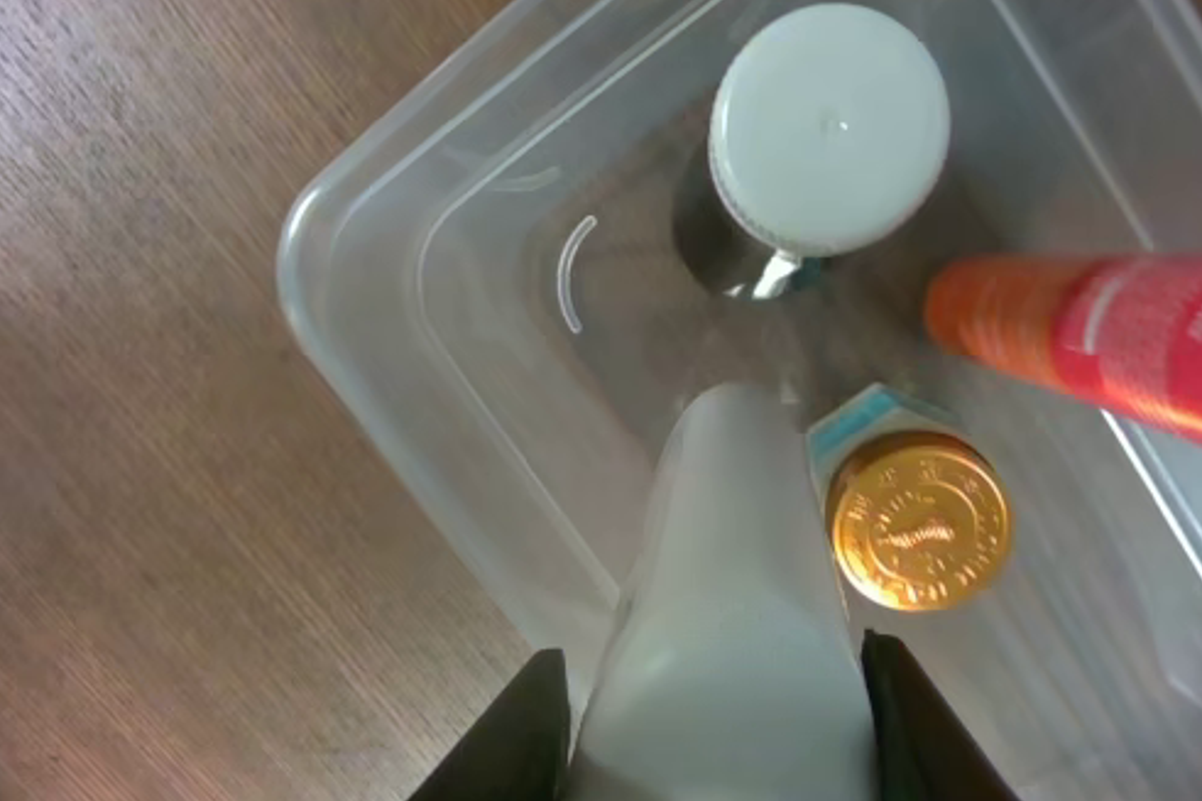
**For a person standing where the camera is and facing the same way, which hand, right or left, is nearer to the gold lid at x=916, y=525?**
Right

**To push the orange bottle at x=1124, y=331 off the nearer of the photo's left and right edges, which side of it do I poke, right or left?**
Left

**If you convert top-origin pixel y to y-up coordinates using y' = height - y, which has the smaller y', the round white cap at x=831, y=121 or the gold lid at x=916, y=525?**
The gold lid

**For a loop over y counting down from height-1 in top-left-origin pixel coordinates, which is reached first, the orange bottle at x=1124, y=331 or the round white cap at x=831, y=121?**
The orange bottle

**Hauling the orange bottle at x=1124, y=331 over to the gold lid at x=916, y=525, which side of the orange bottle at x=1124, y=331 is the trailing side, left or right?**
Right

